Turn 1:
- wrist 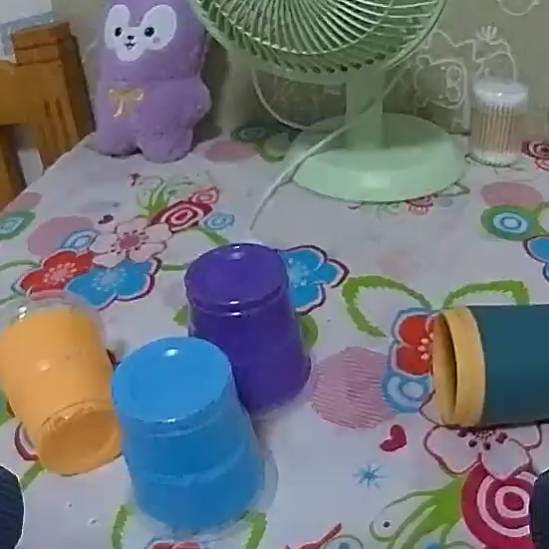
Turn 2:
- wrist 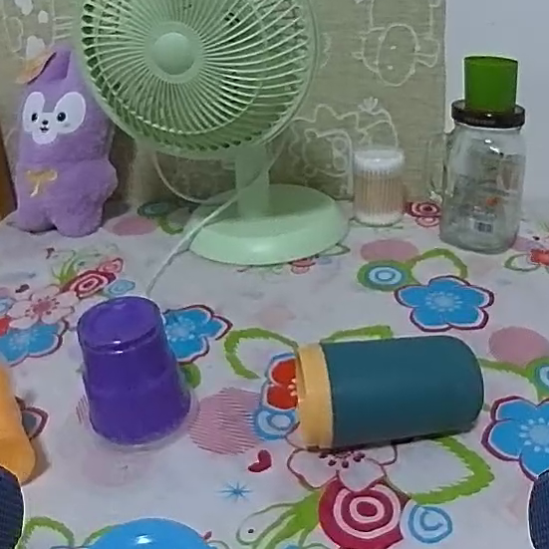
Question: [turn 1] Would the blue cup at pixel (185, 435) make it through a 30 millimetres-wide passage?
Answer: No

